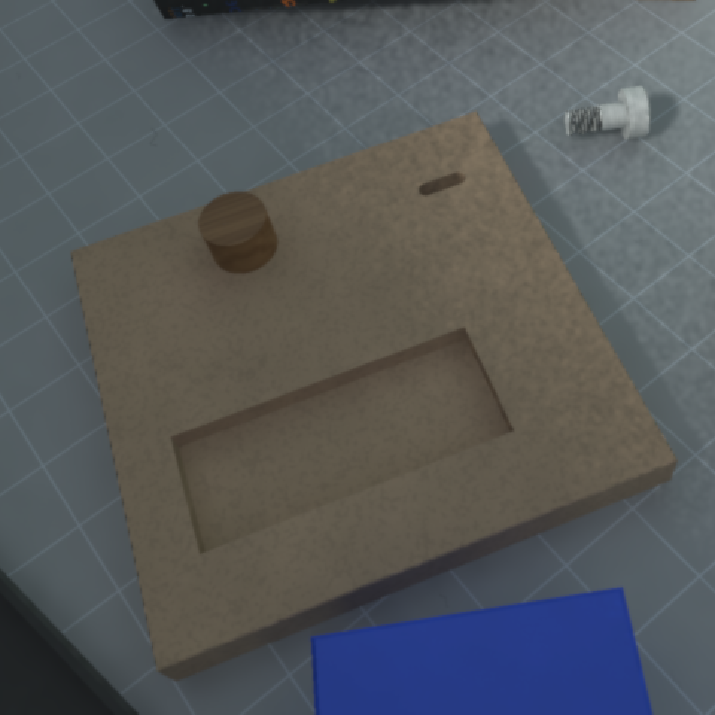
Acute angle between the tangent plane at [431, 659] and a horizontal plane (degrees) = 0
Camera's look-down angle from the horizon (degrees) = 58
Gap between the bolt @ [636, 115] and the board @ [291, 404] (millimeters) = 30
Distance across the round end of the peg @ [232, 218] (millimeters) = 24
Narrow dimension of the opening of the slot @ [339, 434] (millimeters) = 41
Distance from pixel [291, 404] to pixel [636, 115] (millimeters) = 168
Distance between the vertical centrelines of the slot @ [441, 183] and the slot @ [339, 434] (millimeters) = 104
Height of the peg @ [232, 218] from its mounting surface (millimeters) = 16
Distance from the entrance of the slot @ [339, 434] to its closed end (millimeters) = 8
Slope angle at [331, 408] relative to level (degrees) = 0
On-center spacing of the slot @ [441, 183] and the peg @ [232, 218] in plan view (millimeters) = 75
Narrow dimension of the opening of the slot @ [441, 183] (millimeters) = 6
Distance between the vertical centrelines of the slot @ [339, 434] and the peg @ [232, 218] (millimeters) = 85
